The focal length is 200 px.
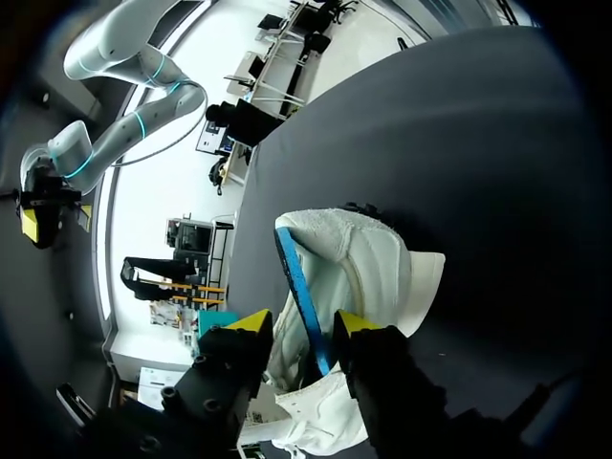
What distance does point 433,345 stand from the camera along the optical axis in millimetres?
118

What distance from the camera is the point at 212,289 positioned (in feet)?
7.285

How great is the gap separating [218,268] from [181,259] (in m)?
0.790

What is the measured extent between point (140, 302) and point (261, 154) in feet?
11.134

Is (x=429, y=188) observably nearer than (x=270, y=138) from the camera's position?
Yes

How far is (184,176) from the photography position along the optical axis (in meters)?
2.463

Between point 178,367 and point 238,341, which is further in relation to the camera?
point 178,367

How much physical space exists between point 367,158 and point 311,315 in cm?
19.6

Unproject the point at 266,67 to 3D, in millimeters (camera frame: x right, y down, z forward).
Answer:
(-544, -2384, 2115)

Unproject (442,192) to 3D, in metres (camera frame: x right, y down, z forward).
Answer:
(0.114, -0.035, 0.137)

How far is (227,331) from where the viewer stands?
0.087 metres

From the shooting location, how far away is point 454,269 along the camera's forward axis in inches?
4.71

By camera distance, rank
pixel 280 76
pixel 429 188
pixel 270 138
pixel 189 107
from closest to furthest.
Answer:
pixel 429 188 → pixel 189 107 → pixel 270 138 → pixel 280 76

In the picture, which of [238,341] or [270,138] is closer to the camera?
[238,341]

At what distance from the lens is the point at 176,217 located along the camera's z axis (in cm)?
250.3

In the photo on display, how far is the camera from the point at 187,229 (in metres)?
2.300

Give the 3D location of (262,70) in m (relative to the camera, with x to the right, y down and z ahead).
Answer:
(-0.592, -2.319, 2.112)

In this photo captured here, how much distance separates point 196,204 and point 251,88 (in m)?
1.905

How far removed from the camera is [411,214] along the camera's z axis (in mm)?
163

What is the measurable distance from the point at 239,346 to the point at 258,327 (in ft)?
0.054

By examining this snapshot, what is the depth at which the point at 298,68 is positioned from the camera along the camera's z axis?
2867mm

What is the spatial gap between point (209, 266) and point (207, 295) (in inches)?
19.47

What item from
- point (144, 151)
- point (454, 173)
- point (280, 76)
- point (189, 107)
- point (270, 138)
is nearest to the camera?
point (454, 173)
